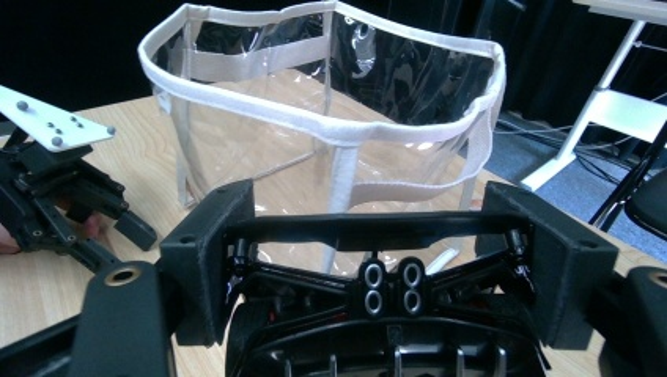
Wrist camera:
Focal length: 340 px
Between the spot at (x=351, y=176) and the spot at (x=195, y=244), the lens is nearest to the spot at (x=195, y=244).
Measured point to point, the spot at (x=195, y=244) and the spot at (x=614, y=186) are 1989 millimetres apart.
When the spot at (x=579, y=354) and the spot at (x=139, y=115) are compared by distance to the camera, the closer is the spot at (x=579, y=354).
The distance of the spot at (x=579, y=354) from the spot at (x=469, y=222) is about 302 millimetres.
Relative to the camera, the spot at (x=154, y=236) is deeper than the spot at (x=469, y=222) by 256 millimetres.
